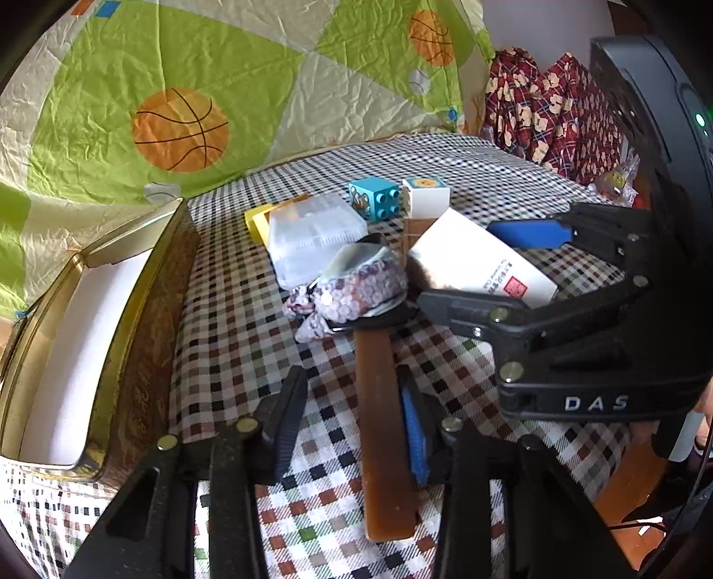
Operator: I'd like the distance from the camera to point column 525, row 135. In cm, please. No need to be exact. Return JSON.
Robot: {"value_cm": 54}
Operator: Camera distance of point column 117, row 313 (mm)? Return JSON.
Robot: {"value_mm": 185}
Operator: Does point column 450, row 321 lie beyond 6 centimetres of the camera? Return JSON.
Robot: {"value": true}
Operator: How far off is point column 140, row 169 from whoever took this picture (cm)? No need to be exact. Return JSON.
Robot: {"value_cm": 30}
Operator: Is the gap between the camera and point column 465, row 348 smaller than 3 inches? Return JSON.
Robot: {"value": false}
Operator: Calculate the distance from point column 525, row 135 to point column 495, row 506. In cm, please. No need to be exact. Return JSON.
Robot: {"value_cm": 86}
